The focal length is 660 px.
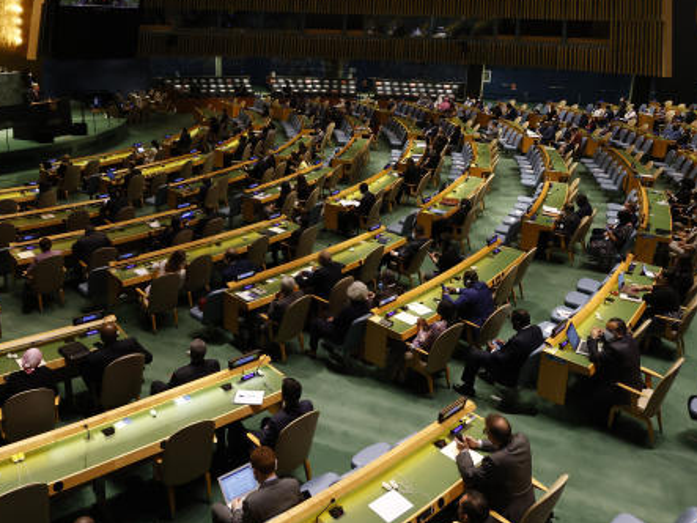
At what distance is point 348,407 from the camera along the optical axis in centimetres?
695

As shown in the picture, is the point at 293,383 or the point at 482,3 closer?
the point at 293,383

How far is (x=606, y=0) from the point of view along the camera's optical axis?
24234mm

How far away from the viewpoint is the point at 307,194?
450 inches

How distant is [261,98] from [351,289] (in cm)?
2024

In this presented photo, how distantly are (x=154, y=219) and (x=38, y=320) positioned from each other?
8.19ft

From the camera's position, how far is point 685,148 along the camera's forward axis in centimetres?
1722

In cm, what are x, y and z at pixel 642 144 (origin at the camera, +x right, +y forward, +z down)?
(834, 1842, -341)

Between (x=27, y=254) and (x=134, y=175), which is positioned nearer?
(x=27, y=254)

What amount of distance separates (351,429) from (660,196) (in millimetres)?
8802

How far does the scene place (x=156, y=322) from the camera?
27.7 ft

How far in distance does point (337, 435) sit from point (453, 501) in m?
1.86

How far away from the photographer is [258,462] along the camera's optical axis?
176 inches

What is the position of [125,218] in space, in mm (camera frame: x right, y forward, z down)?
(-3681, 10793, -768)

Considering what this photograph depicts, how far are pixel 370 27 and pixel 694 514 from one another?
2613 centimetres

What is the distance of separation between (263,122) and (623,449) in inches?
733

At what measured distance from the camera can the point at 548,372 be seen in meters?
6.82

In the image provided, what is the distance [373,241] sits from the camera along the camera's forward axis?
9.80 m

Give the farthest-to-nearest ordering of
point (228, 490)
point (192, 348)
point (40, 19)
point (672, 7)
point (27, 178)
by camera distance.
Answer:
1. point (672, 7)
2. point (40, 19)
3. point (27, 178)
4. point (192, 348)
5. point (228, 490)

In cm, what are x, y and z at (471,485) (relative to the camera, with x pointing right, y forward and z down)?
(82, 462, 145)

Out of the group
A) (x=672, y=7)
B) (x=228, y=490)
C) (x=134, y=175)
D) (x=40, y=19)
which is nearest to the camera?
(x=228, y=490)

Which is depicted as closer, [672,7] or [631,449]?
[631,449]

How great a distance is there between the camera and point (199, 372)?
6.03 m
